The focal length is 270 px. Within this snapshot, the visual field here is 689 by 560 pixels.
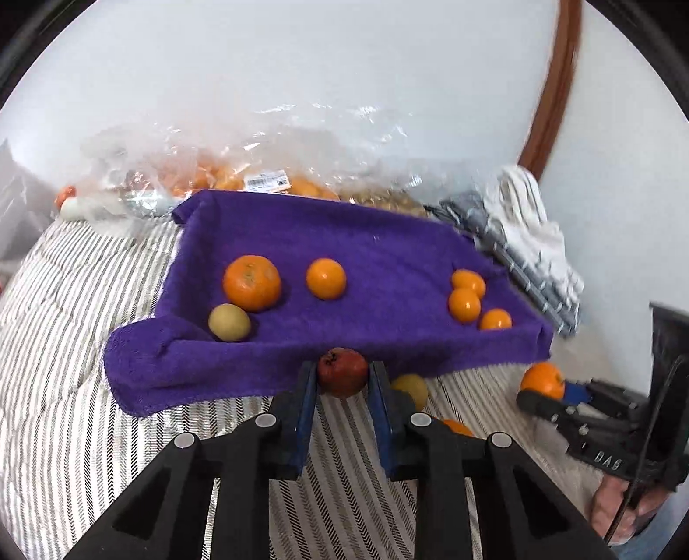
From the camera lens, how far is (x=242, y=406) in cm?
13.0

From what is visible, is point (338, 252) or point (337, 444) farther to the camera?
point (338, 252)

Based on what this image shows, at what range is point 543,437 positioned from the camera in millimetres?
155

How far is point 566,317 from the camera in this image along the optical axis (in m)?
0.301

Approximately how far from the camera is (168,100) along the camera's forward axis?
0.886 feet

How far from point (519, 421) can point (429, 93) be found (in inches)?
20.82

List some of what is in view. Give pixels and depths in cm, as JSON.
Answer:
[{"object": "small red fruit", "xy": [343, 371], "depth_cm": 10.8}, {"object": "yellow-green fruit", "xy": [229, 322], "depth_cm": 14.6}, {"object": "purple towel", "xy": [389, 255], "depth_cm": 30.7}]

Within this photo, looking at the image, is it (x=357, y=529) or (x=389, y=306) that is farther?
(x=389, y=306)

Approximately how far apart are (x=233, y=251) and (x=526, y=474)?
0.250 metres

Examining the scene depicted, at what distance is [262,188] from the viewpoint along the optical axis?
32.3 centimetres

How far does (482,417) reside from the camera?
0.164 meters

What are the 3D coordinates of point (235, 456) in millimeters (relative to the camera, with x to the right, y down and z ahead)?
(-29, 47, 56)

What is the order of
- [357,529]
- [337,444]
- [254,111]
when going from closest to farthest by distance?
[357,529] → [337,444] → [254,111]

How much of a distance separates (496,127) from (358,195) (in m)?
0.435

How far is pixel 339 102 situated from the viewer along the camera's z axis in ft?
1.223

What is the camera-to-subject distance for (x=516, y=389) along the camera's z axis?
19.6cm

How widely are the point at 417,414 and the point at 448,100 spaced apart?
563 mm

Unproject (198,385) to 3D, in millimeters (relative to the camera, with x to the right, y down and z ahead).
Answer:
(-75, 53, 115)
